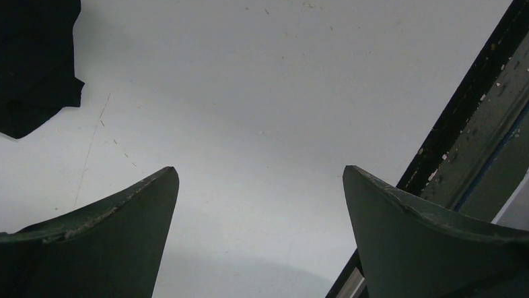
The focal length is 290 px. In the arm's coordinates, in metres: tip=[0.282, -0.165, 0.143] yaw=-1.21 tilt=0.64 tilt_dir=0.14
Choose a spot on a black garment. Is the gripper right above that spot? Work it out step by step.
Black garment: pixel (23, 48)
Spot straight below the gripper: (238, 121)
Error right in the image ≈ -0.158 m
Error up in the image ≈ 0.067 m
Image right, in the arm's axes = (cos(yaw), sin(yaw)) = (cos(-1.21), sin(-1.21)) = (0.353, -0.936)
Image up, in the arm's axes = (-sin(yaw), cos(yaw)) = (0.936, 0.353)
Move = error right * image right + error up * image up = -0.158 * (0.353, -0.936) + 0.067 * (0.936, 0.353) = (0.007, 0.172) m
Target = tip + move = (0.282, -0.165) + (0.007, 0.172) = (0.289, 0.007) m
Length of the move = sqrt(0.007^2 + 0.172^2) = 0.172 m
Lined up (within 0.02 m)? 0.172 >= 0.02, so no
